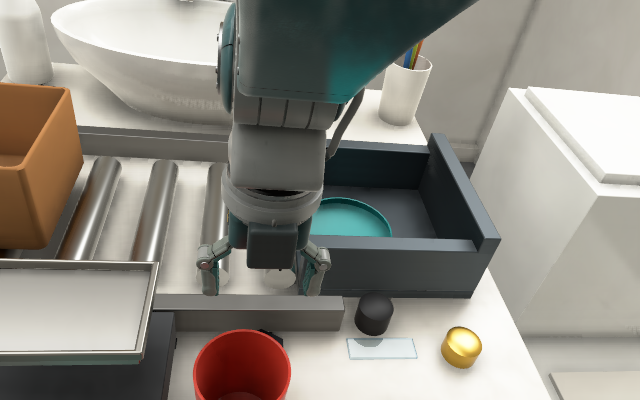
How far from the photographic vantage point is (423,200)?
2.182 feet

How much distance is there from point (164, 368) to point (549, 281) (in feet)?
2.277

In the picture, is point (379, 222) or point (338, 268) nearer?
point (338, 268)

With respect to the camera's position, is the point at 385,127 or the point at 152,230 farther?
the point at 385,127

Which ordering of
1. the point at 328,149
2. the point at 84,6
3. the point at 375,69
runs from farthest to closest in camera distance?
the point at 84,6
the point at 328,149
the point at 375,69

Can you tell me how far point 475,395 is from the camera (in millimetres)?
468

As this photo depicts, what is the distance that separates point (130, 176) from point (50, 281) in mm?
288

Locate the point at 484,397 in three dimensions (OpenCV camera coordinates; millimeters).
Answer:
(156, 188, 468)

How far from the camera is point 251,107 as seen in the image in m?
0.264

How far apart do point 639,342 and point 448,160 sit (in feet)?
2.340

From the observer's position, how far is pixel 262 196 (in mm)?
308

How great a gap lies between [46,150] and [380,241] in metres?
0.337

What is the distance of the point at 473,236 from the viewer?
1.715 ft

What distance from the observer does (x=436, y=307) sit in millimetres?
545

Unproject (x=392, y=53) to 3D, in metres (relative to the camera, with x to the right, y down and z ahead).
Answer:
(0.021, -0.043, 0.144)

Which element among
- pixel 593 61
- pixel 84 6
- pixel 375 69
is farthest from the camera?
pixel 593 61

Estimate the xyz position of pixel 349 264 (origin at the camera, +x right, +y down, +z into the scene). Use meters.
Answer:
(0.030, 0.066, 0.503)

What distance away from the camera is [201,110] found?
2.382ft

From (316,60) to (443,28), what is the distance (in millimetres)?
2024

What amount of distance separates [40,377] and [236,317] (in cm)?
16.4

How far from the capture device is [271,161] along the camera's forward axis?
29.4 cm

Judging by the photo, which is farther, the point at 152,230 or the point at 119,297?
the point at 152,230

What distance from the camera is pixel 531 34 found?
198.8 cm
